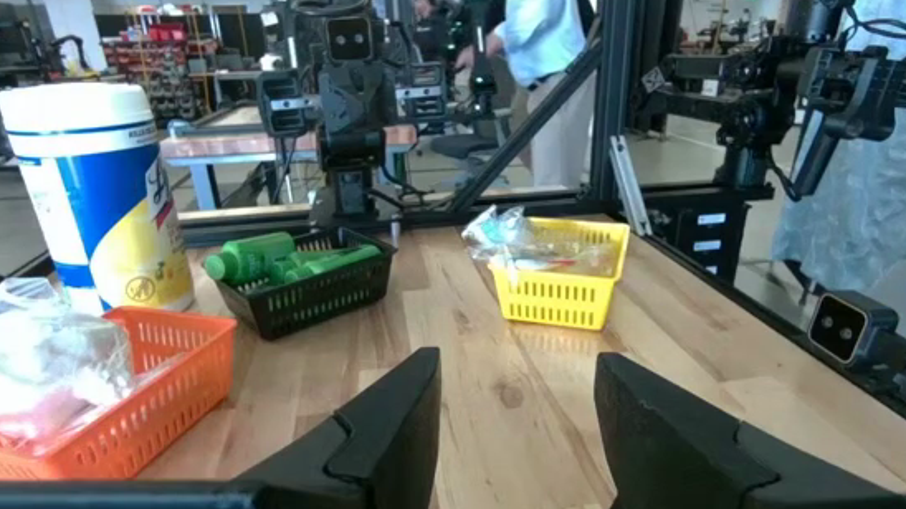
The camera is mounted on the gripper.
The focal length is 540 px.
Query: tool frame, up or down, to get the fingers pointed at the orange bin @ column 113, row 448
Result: The gripper should go down.
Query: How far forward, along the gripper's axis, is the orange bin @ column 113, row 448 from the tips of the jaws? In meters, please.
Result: 0.157 meters from the fingertips.
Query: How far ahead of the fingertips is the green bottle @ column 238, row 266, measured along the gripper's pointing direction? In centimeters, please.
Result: Around 35.0 centimeters forward.
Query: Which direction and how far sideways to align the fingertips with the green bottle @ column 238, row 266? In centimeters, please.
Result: Approximately 21.6 centimeters left.
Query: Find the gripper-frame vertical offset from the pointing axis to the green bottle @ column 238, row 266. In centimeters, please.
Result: Move 8.5 centimeters down.
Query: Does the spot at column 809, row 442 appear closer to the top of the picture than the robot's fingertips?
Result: No.
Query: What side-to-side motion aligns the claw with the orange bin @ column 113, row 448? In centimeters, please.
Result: 21.5 centimeters left or so.
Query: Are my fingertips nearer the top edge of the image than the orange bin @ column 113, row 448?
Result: Yes.
